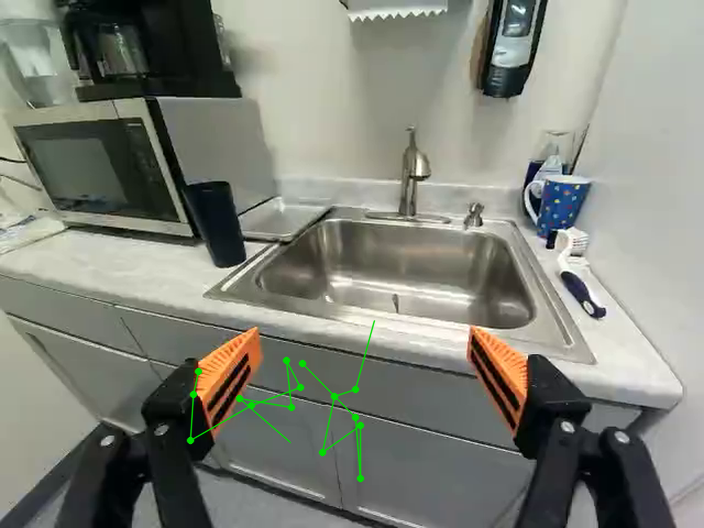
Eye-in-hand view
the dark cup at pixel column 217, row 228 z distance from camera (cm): 52.3
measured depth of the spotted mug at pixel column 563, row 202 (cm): 60.3
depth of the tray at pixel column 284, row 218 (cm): 80.2
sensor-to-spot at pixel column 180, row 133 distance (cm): 56.6
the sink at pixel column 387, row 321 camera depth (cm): 41.3
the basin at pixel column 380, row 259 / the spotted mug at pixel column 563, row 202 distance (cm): 48.8
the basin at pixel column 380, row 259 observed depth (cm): 84.3
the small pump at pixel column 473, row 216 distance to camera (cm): 75.8
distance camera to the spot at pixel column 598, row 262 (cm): 51.5
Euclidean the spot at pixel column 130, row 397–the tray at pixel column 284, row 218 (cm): 72.3
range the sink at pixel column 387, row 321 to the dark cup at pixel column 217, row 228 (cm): 38.5
